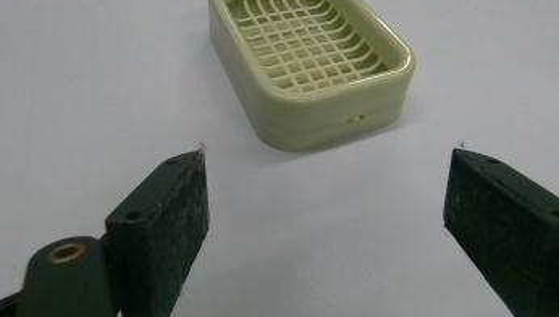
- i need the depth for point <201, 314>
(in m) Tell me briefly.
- In this image, the depth of point <201, 314> is roughly 0.129 m.
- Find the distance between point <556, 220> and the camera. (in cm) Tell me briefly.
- Looking through the camera, point <556, 220> is about 6.3 cm away.
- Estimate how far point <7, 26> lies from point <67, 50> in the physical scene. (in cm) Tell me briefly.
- The estimated distance from point <7, 26> to point <67, 50> is 5.3 cm.
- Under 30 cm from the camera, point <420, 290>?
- Yes
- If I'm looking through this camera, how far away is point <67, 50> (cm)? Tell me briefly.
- The distance from the camera to point <67, 50> is 21.8 cm.
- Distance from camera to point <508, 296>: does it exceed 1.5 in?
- Yes
